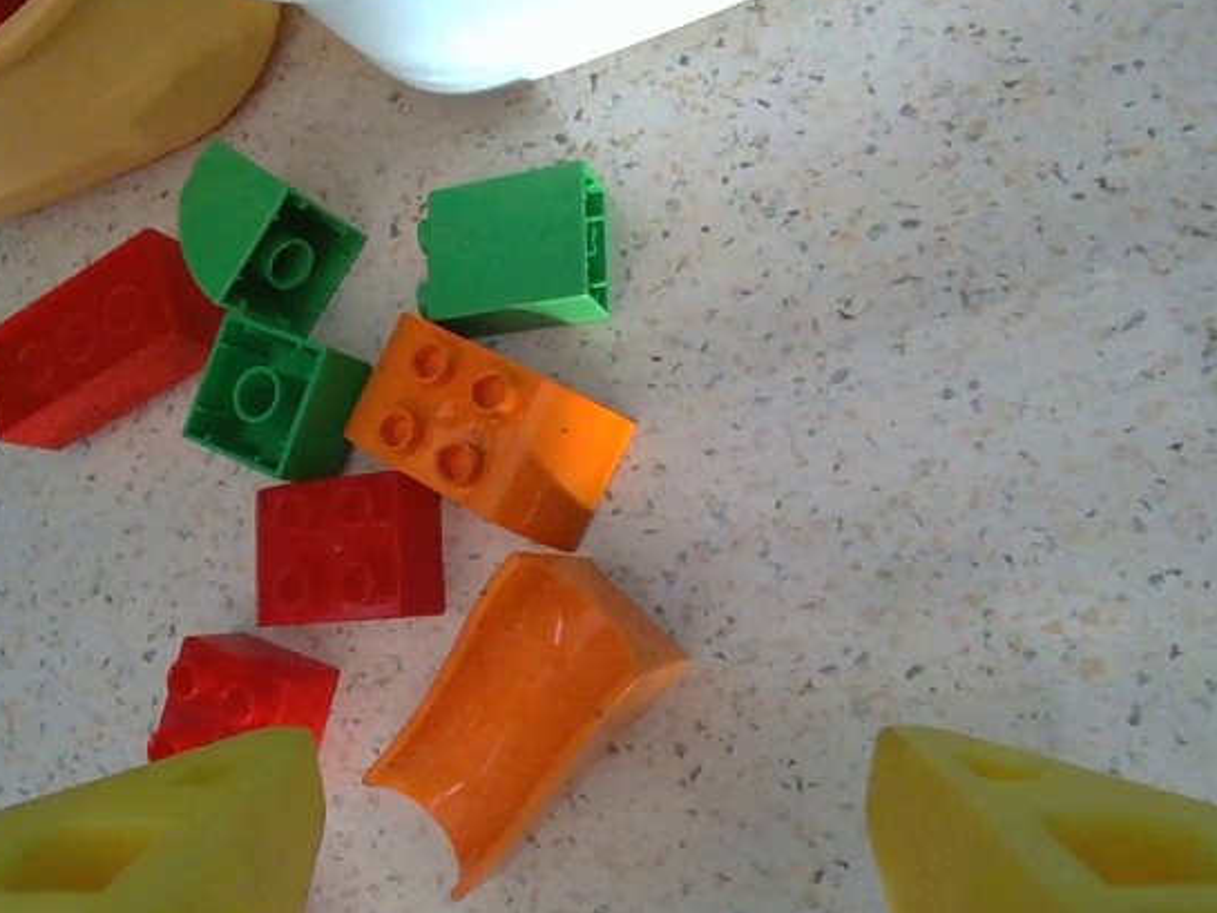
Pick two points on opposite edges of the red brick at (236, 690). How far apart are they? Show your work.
Real size ≈ 3.7 cm
Edges: (166, 698), (337, 680)
Size in pixels = √((337 − 166)² + (698 − 680)²) = 172 px
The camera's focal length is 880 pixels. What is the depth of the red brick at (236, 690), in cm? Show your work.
Depth = focal length × real size / size in pixels = 880 × 3.7 / 172 = 18.9 cm
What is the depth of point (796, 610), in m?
0.173
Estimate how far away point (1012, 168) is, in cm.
17.1
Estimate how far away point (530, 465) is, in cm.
17.9
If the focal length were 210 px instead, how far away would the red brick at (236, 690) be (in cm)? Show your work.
Depth = focal length × real size / size in pixels = 210 × 3.7 / 172 = 4.5 cm
